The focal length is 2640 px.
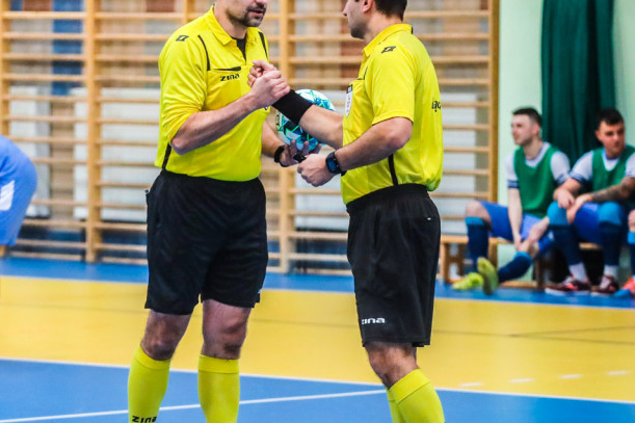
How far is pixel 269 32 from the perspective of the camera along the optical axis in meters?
22.3

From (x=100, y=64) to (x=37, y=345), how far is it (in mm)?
9281

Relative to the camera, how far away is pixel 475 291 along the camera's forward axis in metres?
19.0

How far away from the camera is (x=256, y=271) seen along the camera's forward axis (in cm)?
835

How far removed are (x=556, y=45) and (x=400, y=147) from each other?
12.1 meters

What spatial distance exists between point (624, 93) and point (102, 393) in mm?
8766

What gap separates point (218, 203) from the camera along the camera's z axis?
322 inches

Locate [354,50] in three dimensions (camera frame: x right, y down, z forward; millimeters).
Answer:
(305, -1311, 21508)

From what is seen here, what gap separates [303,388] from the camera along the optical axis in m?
11.7

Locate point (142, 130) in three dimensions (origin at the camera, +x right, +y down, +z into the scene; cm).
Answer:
(-151, -70, 2288)

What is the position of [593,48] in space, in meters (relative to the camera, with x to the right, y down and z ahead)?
(2.01, -1.19, 19.25)

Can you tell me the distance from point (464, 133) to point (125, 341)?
6897 mm

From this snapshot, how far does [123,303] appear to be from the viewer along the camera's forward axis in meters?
17.4

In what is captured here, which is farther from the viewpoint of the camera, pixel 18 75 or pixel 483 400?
pixel 18 75

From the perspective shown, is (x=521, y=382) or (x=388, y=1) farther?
(x=521, y=382)

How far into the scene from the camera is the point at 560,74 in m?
19.4

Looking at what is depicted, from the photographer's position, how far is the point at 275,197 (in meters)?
22.4

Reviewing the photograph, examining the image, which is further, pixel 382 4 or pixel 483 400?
pixel 483 400

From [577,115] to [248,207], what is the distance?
11.2 metres

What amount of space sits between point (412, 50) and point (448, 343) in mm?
6706

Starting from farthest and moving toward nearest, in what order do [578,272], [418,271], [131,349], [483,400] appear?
[578,272]
[131,349]
[483,400]
[418,271]

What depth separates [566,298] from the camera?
18.2 m

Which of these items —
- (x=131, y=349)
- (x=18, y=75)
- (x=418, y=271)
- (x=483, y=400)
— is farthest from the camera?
(x=18, y=75)
